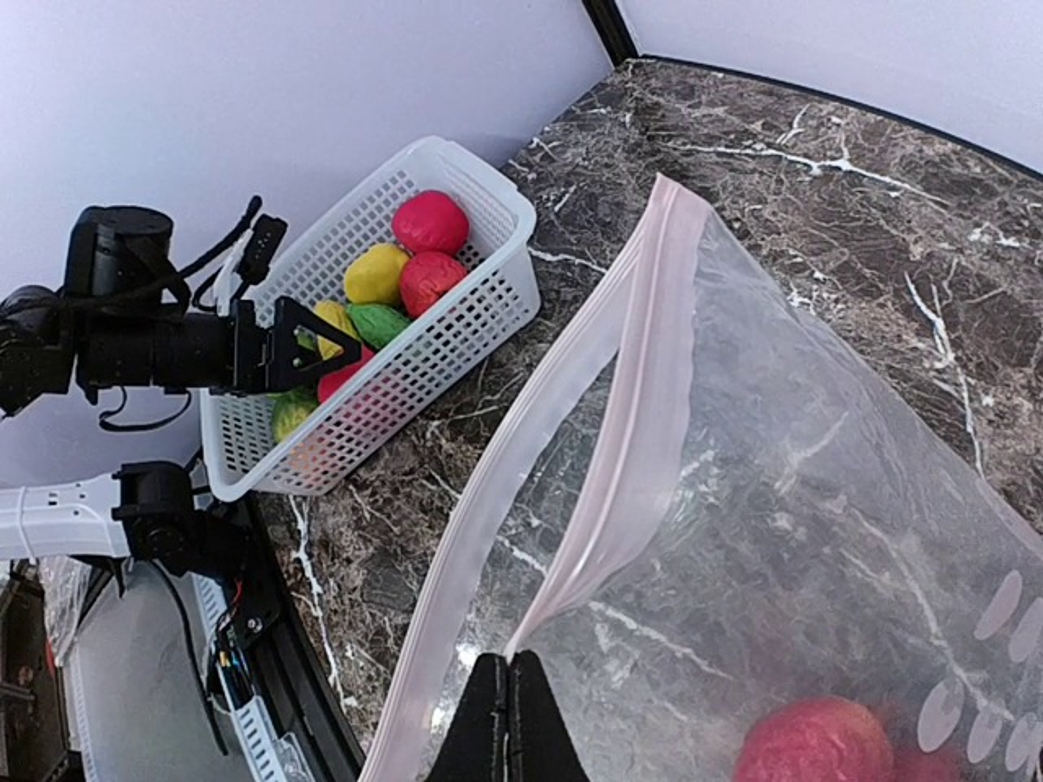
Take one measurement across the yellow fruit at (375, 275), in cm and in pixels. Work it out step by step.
Physical size ≈ 5.8 cm
Edge pixels: (374, 301), (377, 244)
Apparent size = √((377 − 374)² + (301 − 244)²) = 57 px
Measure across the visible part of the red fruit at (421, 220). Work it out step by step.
Physical size ≈ 7.4 cm
Edge pixels: (393, 218), (468, 225)
Apparent size = √((468 − 393)² + (225 − 218)²) = 75 px
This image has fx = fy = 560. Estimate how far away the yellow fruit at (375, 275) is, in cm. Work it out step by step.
Distance = focal length × physical size / apparent size = 560 × 5.8 / 57 = 57.0 cm
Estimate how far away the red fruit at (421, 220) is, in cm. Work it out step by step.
Distance = focal length × physical size / apparent size = 560 × 7.4 / 75 = 55.3 cm
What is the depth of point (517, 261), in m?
0.403
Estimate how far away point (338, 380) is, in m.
0.437
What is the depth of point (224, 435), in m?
0.471
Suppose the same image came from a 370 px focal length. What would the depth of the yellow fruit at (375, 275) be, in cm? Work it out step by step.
Distance = focal length × physical size / apparent size = 370 × 5.8 / 57 = 37.6 cm
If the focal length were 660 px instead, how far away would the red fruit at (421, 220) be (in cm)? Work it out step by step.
Distance = focal length × physical size / apparent size = 660 × 7.4 / 75 = 65.1 cm
